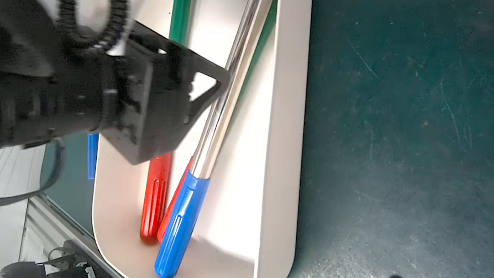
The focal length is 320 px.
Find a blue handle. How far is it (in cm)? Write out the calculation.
Pixel: (191, 198)
Opposite edges: (161, 277), (196, 178)
Span in the image = sqrt((196 - 161)^2 + (277 - 178)^2) = 105 px
Physical span: about 10.4 cm
Depth = focal length * physical span / span in the image = 320 * 10.4 / 105 = 31.7 cm
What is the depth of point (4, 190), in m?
0.667
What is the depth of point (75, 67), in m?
0.172
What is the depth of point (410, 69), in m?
0.255
